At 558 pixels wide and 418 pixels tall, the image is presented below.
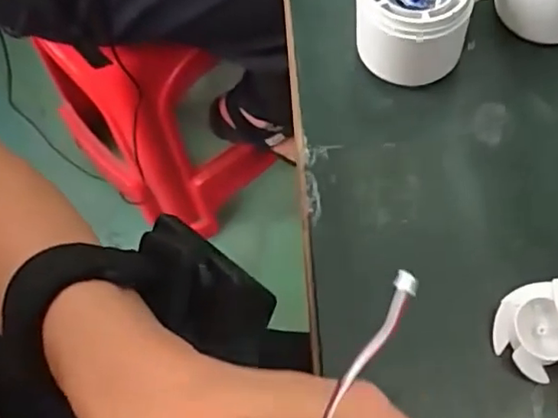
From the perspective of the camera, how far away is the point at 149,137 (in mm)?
836

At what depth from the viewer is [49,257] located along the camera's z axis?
0.774ft

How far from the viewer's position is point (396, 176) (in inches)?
11.35

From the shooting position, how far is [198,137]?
4.084 ft

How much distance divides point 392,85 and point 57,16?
42.6 centimetres

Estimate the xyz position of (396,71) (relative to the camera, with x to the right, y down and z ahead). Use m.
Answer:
(0.063, -0.073, 0.304)

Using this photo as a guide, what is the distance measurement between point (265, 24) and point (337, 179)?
320 mm

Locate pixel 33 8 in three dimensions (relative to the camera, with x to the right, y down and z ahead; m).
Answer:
(-0.236, -0.201, 0.632)

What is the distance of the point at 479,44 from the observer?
0.33m

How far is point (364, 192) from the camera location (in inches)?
11.39

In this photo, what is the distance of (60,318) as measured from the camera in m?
0.22

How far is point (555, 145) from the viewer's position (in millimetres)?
299

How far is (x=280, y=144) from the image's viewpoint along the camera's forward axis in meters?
0.91

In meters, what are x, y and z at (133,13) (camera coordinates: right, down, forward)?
(-0.138, -0.195, 0.613)
